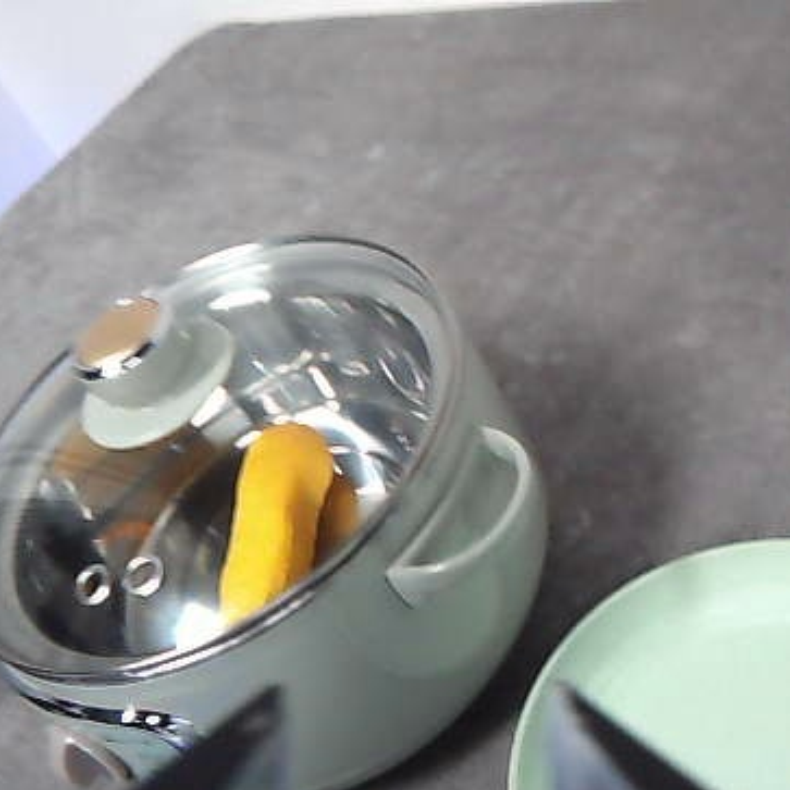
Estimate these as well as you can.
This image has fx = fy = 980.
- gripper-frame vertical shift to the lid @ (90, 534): down by 11 cm
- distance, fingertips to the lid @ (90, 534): 38 cm
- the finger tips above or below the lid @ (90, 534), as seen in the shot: below
